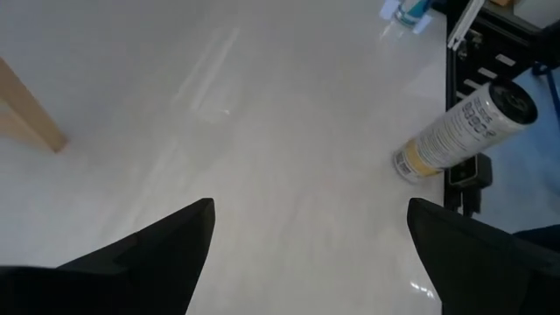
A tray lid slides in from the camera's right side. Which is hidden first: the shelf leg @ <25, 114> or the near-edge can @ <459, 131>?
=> the near-edge can
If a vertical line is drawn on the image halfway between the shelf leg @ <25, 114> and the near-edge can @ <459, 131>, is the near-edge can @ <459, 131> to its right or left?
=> right
